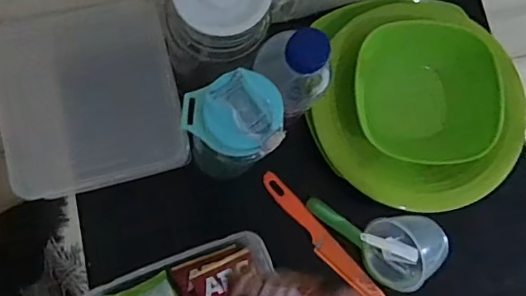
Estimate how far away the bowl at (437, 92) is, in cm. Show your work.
Edges: (353, 91), (502, 91)
Physical size: about 16.3 cm
Size in the image = 502 - 353 = 149 px
Focal length: about 490 px
Depth = focal length * physical size / size in the image = 490 * 16.3 / 149 = 53.6 cm
